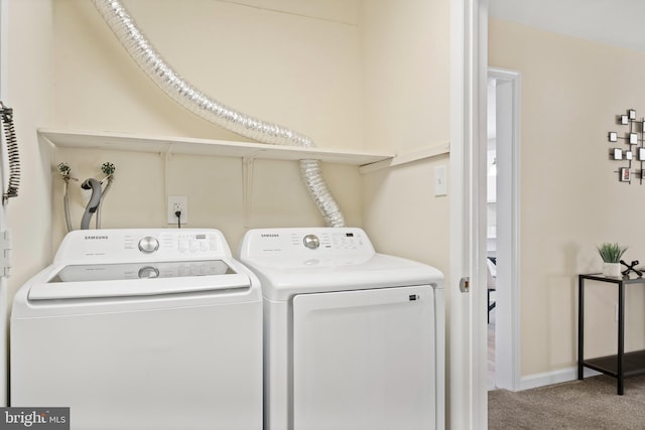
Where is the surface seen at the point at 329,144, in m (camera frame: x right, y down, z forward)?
(0.04, -0.39, 2.30)

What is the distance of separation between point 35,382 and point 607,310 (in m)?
3.36

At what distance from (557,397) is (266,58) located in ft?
8.60

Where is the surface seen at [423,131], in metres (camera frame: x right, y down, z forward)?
(0.43, -0.35, 1.77)

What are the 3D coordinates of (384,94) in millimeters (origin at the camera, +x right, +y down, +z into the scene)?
(312, -609, 2117)

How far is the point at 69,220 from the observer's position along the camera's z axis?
179cm

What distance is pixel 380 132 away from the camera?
2.16 m

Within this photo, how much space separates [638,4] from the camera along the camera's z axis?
8.11 feet

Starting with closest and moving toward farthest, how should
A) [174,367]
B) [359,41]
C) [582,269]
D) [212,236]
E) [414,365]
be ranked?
[174,367] → [414,365] → [212,236] → [359,41] → [582,269]

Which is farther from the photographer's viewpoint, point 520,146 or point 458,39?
point 520,146

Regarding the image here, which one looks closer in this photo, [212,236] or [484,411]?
[484,411]

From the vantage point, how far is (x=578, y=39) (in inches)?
114

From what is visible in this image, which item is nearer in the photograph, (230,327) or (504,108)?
(230,327)

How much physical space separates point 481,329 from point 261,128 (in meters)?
1.28

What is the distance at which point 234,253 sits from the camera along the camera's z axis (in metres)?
2.07

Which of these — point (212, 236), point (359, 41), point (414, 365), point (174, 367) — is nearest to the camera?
point (174, 367)

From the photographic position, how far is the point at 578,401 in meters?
2.52

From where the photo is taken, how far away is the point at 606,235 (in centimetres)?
300

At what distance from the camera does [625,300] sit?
10.0 ft

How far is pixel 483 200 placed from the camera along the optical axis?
1.55 m

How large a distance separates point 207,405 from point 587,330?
2.75 metres

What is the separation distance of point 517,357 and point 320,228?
1.63m

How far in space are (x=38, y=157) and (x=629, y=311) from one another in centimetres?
375
